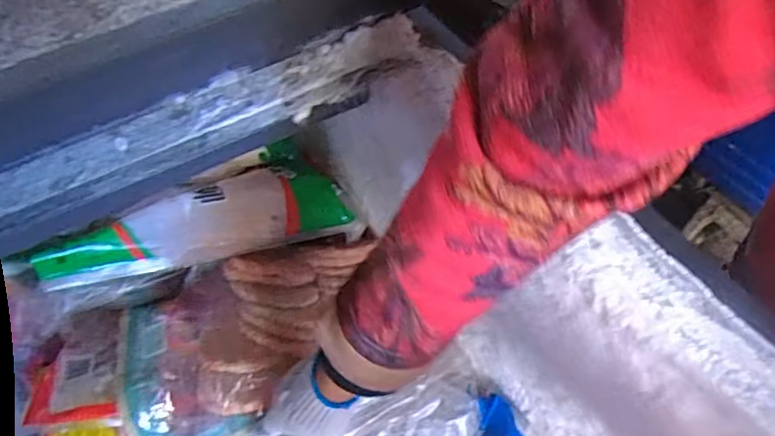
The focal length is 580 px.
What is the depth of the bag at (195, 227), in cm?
66.0
